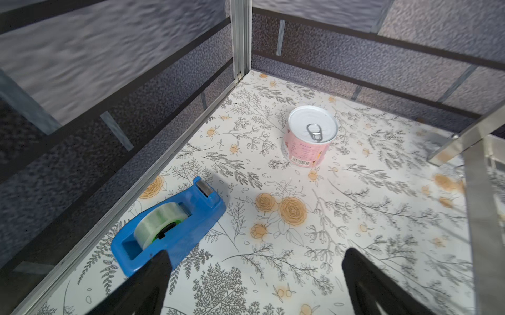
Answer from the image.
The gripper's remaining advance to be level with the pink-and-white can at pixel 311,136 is 176 mm.
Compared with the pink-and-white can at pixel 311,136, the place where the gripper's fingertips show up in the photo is lower.
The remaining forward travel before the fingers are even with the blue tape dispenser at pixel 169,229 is 77 mm.
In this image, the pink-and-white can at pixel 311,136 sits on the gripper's right.
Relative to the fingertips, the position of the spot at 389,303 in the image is lower.
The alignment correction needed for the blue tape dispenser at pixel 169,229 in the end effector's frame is 94 mm left and 66 mm down.
